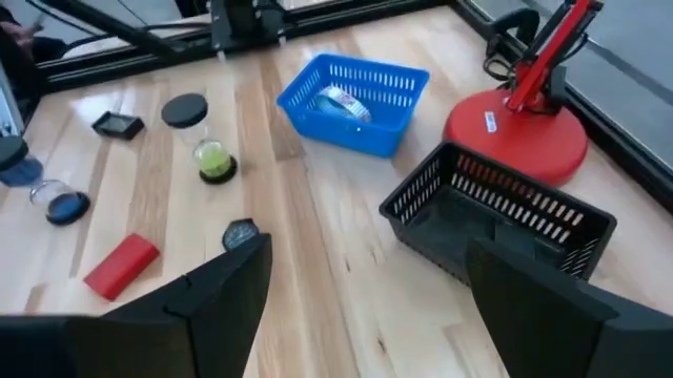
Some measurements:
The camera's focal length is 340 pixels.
> Would a rule saying the gripper must be to the left of the red block @ (134, 253), in the camera's view, be satisfied?
no
> If the gripper's shell got scuffed by the black round cap @ (185, 109), which side, right or left in the camera's view, would the scuff most likely be on?
left
> If you faced the camera, which of your ears, right or left, would be farther from the black round cap @ (185, 109)?
left
